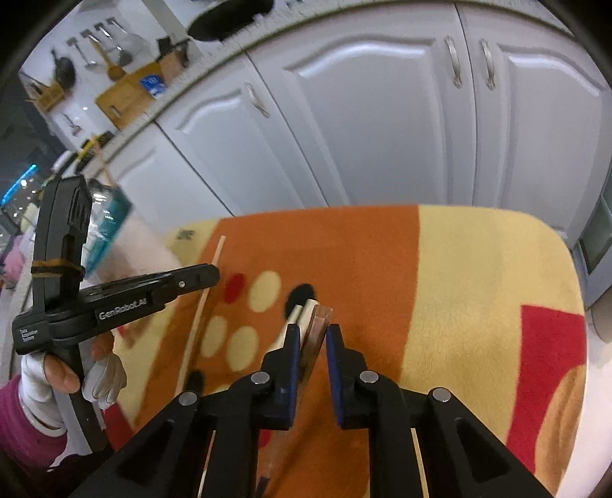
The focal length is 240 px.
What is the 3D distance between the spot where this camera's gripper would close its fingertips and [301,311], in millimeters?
57

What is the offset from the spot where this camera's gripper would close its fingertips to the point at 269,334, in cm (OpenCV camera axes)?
(-3.2, 1.5, 5.9)

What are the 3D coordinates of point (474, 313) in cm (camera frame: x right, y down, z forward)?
(11.3, 2.8, 13.0)

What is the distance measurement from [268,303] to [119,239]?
182 millimetres

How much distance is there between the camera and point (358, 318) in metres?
0.165

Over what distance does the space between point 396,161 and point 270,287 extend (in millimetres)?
481

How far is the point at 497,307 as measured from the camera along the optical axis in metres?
0.123

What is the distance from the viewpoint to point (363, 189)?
2.073 ft

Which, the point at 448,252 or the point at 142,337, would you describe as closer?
the point at 448,252

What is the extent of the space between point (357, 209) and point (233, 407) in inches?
8.02

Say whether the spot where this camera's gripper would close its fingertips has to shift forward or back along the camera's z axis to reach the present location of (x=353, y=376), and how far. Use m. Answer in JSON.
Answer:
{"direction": "back", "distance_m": 0.047}

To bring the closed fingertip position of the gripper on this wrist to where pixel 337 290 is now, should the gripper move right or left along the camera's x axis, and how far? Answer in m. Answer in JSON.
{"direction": "right", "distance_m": 0.023}

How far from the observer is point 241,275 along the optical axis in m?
0.240

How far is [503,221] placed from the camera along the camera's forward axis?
5.89 inches

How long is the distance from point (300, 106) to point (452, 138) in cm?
35.5

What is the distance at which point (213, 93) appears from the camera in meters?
0.454

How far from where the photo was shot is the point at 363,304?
0.170 metres

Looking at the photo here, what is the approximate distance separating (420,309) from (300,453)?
0.428 feet

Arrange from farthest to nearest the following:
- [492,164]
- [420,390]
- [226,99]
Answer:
[226,99] → [492,164] → [420,390]

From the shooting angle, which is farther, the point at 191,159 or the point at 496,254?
the point at 191,159

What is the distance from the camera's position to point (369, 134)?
468mm

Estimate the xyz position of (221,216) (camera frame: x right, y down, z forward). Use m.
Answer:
(-0.363, -0.233, 0.924)

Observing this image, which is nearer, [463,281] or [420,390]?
[420,390]

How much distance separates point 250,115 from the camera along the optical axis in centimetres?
50.5

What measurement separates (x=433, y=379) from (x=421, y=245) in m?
0.104

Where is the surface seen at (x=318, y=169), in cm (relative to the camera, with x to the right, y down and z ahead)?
(3.0, -28.9, 62.0)

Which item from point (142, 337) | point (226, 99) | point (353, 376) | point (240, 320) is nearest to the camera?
point (353, 376)
